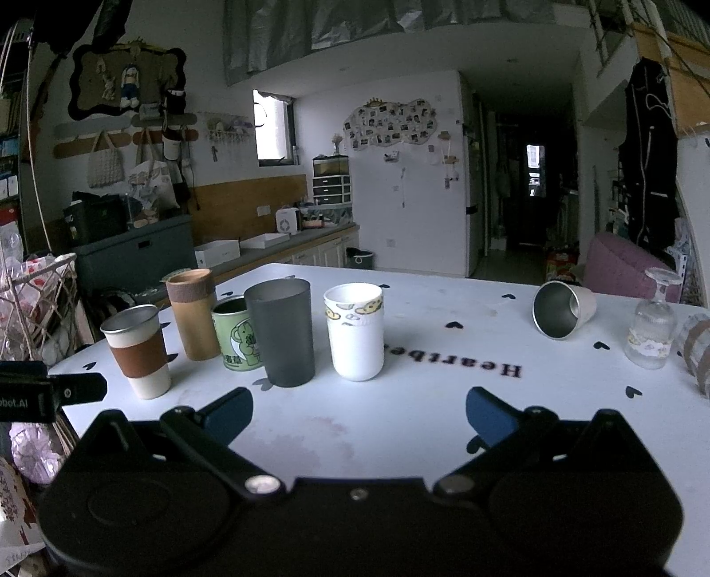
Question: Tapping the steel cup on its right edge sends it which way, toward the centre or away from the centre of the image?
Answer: toward the centre

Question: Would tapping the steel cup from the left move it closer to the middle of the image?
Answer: no

